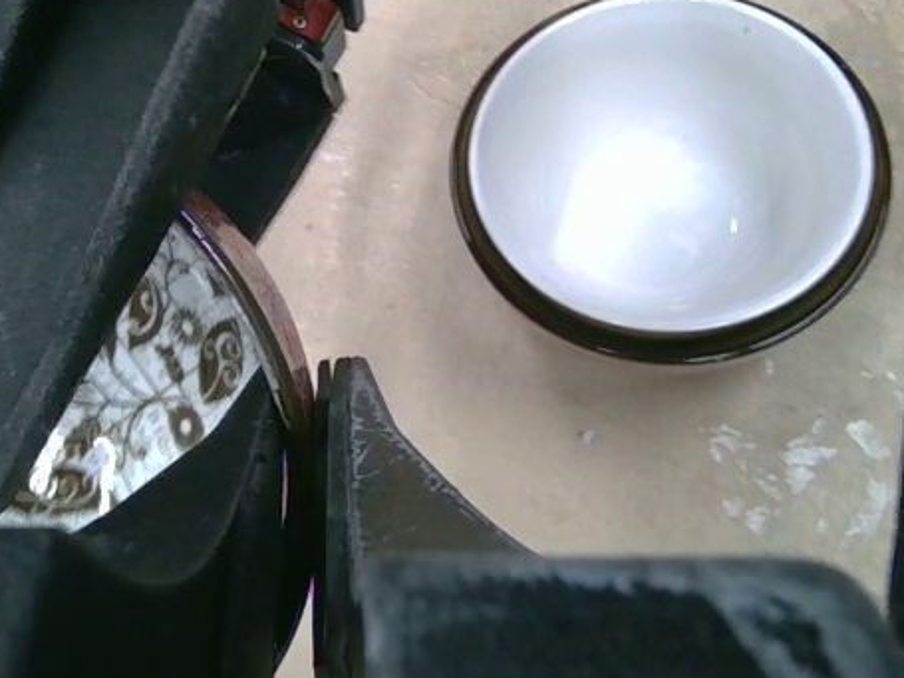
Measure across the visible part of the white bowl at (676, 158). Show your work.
Actual size ≈ 12.2 cm
Edges: (457, 175), (887, 175)
Size in the image = 887 − 457 = 430 px
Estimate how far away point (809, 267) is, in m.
0.233
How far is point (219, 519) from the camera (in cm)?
8.2
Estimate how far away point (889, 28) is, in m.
0.331
